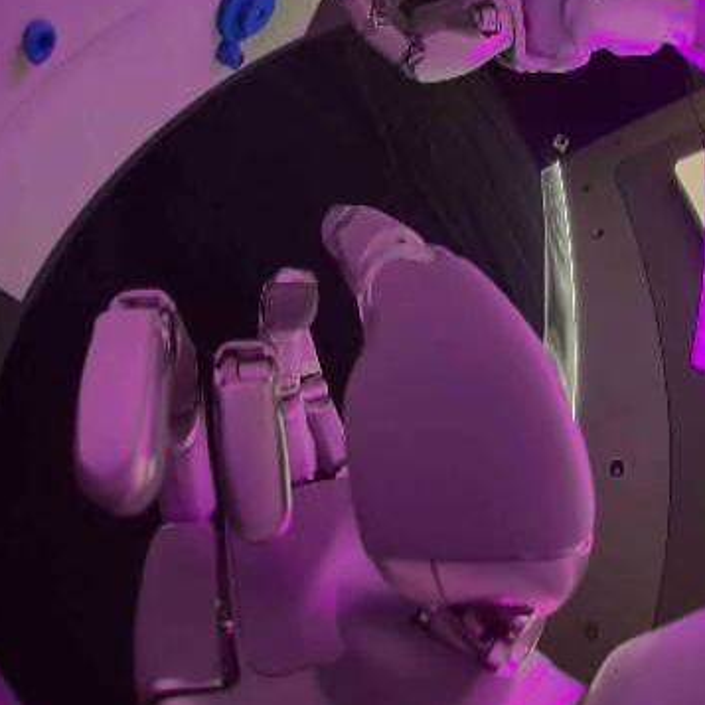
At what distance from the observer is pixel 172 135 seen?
18.0 cm

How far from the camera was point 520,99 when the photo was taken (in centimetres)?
172.1

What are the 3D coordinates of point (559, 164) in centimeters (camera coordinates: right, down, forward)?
(221.7, -155.7, 202.1)

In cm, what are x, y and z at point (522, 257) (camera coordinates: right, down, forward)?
(116.8, -50.3, 155.8)

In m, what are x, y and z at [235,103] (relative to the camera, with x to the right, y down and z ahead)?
(-0.128, -0.209, 0.219)

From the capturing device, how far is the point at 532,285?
1.70 meters

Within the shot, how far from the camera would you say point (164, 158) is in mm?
180

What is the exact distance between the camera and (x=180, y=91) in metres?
0.15

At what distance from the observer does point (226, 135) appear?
0.714 feet

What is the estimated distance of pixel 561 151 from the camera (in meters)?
1.93

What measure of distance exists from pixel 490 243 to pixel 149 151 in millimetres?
1423

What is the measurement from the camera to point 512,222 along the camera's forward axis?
144.5 centimetres

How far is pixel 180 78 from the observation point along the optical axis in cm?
14.0
